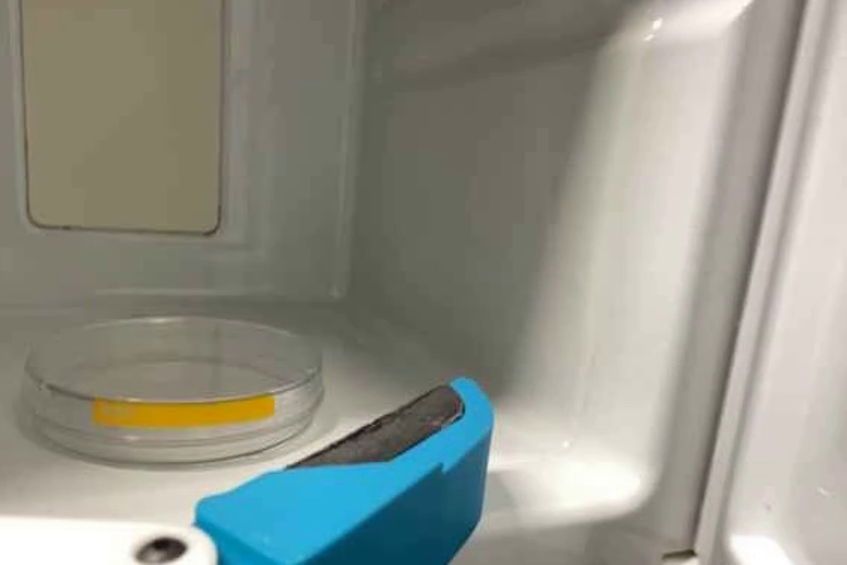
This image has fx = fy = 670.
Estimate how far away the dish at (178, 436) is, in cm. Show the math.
True span ~ 8.5 cm
Opposite edges: (21, 390), (322, 390)
Span in the image = 322 - 21 = 301 px
Distance = focal length * true span / span in the image = 670 * 8.5 / 301 = 18.9 cm
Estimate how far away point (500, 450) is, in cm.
19.1
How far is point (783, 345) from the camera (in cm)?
15.4
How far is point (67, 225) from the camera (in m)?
0.351
